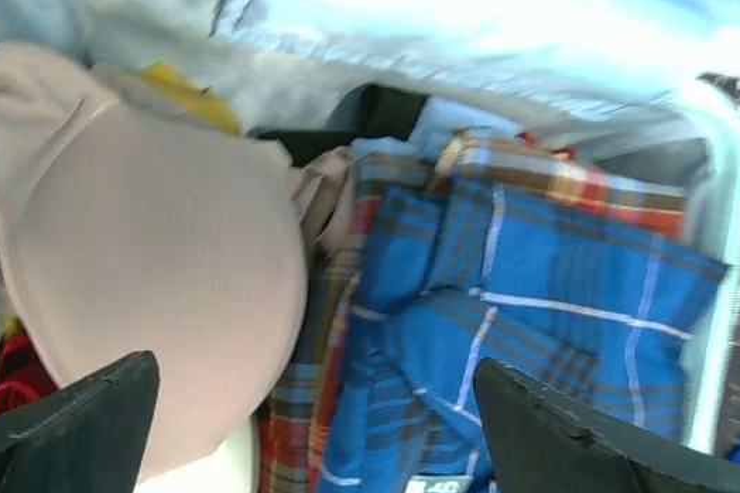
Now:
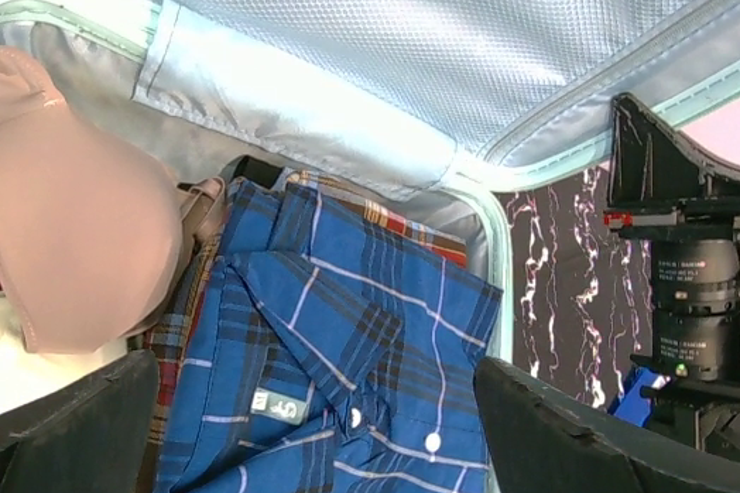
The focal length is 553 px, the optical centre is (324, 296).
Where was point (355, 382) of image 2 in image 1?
hidden
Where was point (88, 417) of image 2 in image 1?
on the gripper
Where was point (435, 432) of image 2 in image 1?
hidden
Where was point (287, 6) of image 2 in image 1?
out of view
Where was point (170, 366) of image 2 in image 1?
[300, 438]
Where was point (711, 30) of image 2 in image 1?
out of view
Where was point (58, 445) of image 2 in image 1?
on the gripper
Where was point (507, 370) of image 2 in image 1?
on the gripper
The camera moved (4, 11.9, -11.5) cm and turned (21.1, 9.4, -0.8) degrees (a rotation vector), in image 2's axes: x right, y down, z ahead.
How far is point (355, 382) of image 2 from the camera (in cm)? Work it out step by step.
Match in image 1: hidden, so can't triangulate
Estimated depth ~ 35.9 cm
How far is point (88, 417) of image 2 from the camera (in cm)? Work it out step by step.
Match in image 1: it moves with the camera, so can't triangulate
Estimated depth ~ 10.2 cm
